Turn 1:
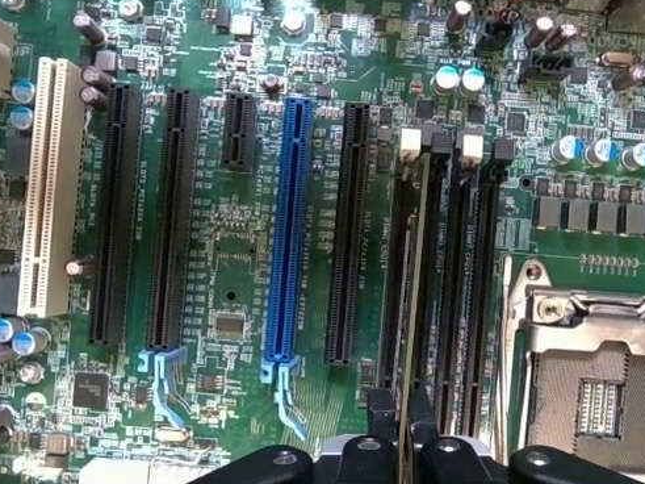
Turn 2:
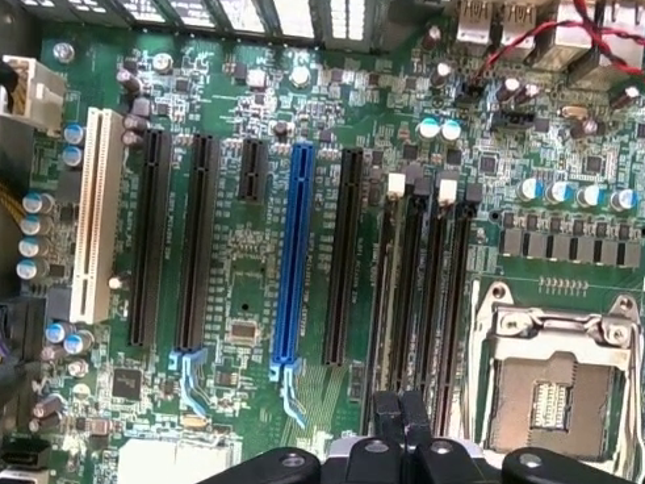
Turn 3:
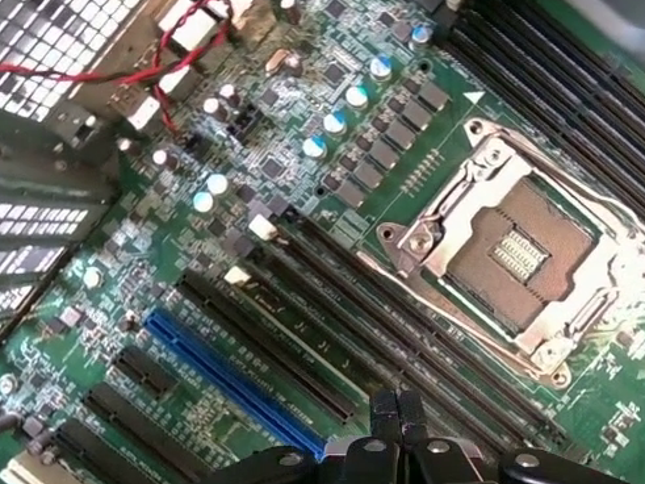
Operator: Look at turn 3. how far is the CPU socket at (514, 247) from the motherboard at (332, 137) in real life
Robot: 8.7 centimetres
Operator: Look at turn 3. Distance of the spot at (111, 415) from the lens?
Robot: 21.1 centimetres
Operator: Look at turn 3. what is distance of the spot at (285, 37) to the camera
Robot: 21.5 centimetres
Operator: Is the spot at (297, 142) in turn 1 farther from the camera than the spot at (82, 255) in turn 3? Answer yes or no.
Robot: no
